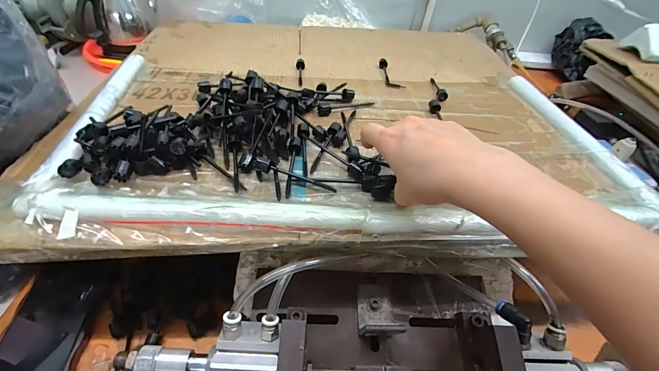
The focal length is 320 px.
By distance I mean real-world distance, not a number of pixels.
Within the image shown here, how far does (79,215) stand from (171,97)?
218 mm

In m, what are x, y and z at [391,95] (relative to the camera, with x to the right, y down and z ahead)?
(0.096, -0.139, 0.491)

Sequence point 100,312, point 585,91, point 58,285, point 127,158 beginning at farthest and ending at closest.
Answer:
point 585,91
point 58,285
point 100,312
point 127,158

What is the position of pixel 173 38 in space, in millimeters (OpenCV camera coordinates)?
(-308, -290, 626)

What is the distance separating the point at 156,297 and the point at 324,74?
1.340 feet

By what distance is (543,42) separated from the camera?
97.9 cm

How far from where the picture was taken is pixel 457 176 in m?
0.205

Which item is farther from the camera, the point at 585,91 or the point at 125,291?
the point at 585,91

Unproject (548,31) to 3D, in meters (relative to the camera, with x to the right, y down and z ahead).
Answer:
(0.670, -0.469, 0.969)

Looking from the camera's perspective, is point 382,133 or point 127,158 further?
point 127,158

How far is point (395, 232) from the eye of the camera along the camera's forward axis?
28.0cm

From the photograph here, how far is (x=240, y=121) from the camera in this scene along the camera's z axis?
1.108 feet

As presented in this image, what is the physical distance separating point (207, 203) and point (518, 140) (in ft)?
1.277

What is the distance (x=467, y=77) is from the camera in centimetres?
56.8

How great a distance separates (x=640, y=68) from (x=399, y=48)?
46.9cm

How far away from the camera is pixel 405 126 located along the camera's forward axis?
0.848 feet

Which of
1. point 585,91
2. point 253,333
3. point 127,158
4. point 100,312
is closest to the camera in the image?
point 253,333

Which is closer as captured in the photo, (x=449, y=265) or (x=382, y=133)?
(x=382, y=133)

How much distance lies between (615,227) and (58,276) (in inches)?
22.31

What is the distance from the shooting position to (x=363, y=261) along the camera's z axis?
1.209 ft

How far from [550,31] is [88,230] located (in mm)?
1231

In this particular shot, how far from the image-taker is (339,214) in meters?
0.280

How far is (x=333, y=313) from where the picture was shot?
0.326 meters
